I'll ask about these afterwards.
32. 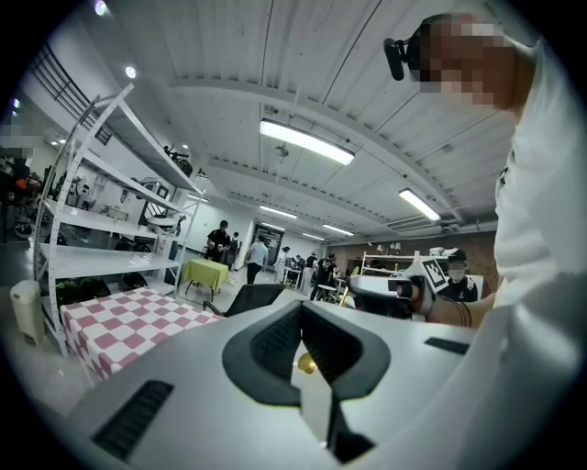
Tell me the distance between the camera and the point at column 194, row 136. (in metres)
1.89 m.

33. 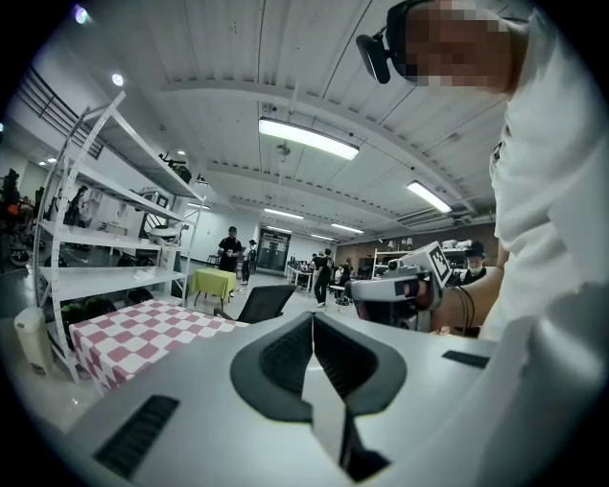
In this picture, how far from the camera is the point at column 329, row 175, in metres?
2.72 m.

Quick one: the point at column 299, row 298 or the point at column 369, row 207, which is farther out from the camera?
The point at column 299, row 298.

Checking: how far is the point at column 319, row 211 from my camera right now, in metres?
4.69 m.

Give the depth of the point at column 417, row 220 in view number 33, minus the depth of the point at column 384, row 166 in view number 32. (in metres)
1.34 m.

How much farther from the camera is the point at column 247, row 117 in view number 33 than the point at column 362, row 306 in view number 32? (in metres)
1.34 m.

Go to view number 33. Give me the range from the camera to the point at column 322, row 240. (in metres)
5.06 m.

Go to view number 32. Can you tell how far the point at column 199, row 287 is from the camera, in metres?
2.72 m.

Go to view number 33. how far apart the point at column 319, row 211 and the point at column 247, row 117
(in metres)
3.47 m.

